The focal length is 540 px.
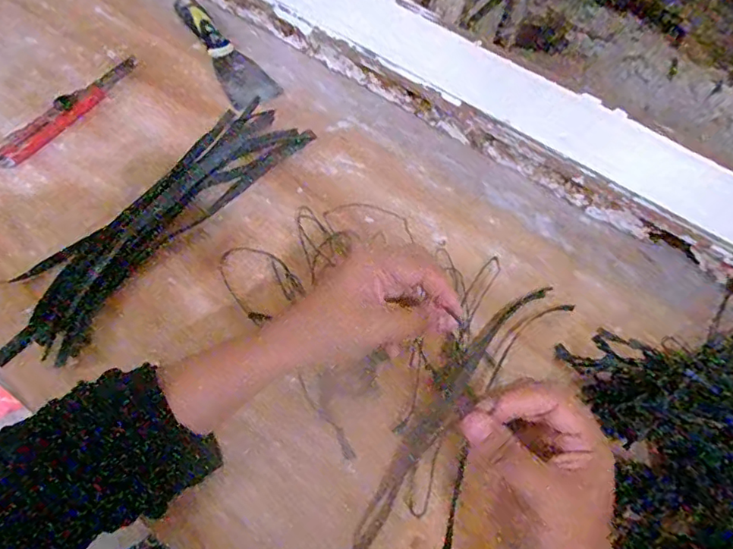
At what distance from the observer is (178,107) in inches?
22.24

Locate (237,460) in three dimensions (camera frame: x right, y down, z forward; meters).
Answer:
(-0.092, 0.133, 0.370)

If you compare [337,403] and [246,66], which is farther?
[246,66]

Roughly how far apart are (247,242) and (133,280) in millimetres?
104

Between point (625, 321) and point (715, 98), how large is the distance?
2036 mm

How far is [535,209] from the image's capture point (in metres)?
0.548

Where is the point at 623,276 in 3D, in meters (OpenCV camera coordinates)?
(0.233, 0.002, 0.512)

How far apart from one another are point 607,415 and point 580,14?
7.208 ft

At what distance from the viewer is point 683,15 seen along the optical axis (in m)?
2.054

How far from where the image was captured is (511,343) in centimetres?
45.7

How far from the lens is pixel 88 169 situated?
50.1 cm

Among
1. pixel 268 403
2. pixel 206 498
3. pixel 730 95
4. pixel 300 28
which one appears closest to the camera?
pixel 206 498

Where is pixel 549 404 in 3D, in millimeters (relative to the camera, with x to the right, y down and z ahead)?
(91, 65, 275)

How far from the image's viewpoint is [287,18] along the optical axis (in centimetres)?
60.6

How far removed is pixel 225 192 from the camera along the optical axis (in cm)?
50.0

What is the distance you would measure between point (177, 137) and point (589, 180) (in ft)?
1.325

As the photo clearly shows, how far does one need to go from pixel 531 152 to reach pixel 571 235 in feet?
0.294

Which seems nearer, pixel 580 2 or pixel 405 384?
pixel 405 384

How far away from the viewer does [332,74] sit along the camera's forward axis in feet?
2.039

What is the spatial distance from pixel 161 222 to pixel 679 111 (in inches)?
89.41

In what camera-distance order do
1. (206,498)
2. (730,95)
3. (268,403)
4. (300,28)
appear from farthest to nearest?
1. (730,95)
2. (300,28)
3. (268,403)
4. (206,498)

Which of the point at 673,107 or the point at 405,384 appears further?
the point at 673,107

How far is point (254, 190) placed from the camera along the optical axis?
1.668ft
